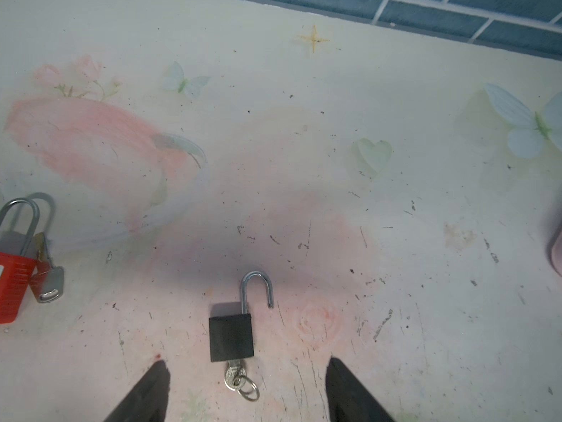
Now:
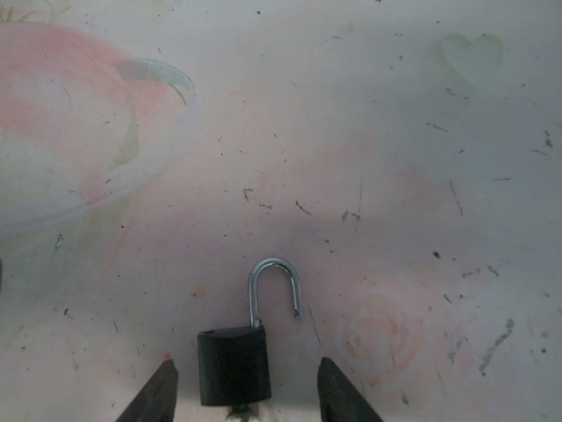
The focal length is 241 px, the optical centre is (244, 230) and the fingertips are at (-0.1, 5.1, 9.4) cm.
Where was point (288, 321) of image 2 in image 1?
[264, 311]
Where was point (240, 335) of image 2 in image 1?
[236, 317]
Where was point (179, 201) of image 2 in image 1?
[195, 232]
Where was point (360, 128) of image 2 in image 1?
[310, 191]
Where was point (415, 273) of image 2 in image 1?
[339, 281]
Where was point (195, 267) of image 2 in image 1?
[205, 276]
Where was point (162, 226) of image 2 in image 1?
[183, 248]
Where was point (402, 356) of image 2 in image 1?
[331, 331]
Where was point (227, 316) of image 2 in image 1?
[226, 307]
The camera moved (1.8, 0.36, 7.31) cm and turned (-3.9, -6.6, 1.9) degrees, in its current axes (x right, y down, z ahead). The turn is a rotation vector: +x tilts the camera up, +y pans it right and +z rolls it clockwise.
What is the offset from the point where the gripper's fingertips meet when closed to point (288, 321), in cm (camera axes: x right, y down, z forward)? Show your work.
In image 1: (264, 311)
Lens distortion: small, but non-square pixels can throw off triangulation
Depth ≈ 12.1 cm
Right of the camera ≈ 2.2 cm
Down from the camera ≈ 4.2 cm
From the fingertips = (right, down, depth) − fingertips = (2.2, 4.2, 12.1) − (-0.1, 5.1, 9.4) = (2.3, -0.9, 2.7) cm
Between the fingers? no
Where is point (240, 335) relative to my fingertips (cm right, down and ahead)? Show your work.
In image 1: (236, 317)
Lens distortion: small, but non-square pixels can throw off triangulation
Depth ≈ 10.9 cm
Right of the camera ≈ -0.2 cm
Down from the camera ≈ 4.4 cm
From the fingertips = (right, down, depth) − fingertips = (-0.2, 4.4, 10.9) − (-0.1, 5.1, 9.4) = (-0.1, -0.7, 1.5) cm
Between the fingers? no
